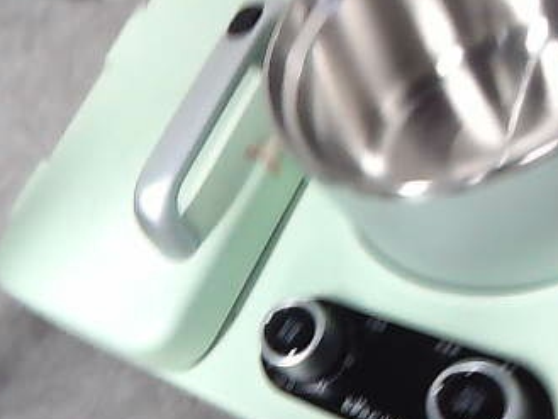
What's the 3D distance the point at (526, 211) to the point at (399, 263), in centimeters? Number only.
7.8
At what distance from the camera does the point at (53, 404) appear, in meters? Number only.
0.478
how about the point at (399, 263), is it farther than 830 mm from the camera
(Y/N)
N.
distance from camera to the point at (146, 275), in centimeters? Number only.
37.2
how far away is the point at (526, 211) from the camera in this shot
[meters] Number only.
0.271
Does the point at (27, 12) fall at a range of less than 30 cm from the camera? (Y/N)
N.
